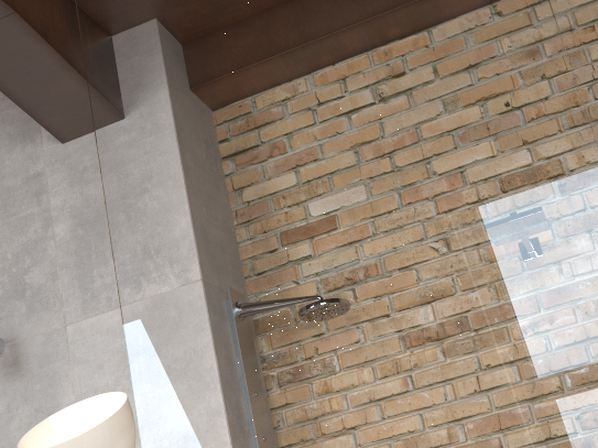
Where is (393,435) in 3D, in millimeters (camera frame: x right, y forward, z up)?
(240, 2442, -537)

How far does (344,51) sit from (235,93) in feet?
1.15

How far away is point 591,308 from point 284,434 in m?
0.85

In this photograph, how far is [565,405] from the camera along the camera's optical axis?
2311 mm

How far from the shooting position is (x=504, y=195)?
2.54 m

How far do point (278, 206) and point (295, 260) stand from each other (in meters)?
0.17

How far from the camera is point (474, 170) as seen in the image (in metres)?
2.60

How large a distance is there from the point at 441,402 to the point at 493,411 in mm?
136

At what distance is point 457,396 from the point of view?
7.92 ft

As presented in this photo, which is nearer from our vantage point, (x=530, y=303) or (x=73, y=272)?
(x=530, y=303)

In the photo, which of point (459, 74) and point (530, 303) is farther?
point (459, 74)

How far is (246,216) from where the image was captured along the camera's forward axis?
9.20 ft

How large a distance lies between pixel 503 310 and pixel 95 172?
197cm

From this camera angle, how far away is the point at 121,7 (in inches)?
127

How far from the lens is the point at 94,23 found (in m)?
3.24

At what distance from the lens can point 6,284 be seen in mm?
3840

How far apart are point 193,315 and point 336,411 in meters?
0.52

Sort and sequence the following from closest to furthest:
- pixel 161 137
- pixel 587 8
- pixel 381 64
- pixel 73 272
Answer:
1. pixel 587 8
2. pixel 381 64
3. pixel 161 137
4. pixel 73 272

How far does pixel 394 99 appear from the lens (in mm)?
2748

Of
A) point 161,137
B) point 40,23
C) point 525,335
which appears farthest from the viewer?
point 40,23

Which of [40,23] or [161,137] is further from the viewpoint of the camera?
[40,23]

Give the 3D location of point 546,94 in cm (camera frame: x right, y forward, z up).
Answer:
(65, 259, 34)

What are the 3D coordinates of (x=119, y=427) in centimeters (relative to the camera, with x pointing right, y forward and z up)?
(-39, 212, -44)
